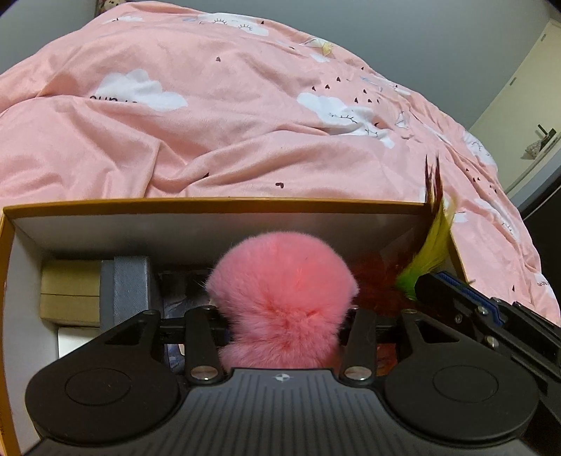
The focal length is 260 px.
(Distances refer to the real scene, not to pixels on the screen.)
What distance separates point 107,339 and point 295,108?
1.287ft

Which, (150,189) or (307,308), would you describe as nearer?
(307,308)

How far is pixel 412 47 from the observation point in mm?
1399

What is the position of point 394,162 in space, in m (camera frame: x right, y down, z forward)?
(0.213, -0.137, 0.450)

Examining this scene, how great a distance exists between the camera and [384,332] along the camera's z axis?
0.092 meters

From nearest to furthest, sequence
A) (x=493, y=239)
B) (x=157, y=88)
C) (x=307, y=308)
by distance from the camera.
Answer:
(x=307, y=308)
(x=157, y=88)
(x=493, y=239)

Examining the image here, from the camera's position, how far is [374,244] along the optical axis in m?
0.194

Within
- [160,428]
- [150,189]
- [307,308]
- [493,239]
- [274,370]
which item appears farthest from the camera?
[493,239]

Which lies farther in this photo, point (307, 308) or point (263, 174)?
point (263, 174)

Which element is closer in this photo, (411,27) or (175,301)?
(175,301)

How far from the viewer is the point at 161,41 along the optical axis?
0.903 ft

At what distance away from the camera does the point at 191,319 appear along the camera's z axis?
0.294ft

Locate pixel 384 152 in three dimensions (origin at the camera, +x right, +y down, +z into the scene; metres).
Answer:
(0.186, -0.150, 0.436)

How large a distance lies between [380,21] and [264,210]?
2.000m

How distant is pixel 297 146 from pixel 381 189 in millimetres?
139

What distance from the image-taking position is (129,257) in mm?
137

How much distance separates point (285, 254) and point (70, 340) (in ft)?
0.573

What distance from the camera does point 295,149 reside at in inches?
12.01

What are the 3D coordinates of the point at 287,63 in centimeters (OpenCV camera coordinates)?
(1.1, -32.6, 42.2)

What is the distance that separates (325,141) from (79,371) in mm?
346

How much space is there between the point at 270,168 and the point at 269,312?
8.87 inches

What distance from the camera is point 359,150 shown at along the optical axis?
36.1 centimetres

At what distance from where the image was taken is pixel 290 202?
0.134 meters
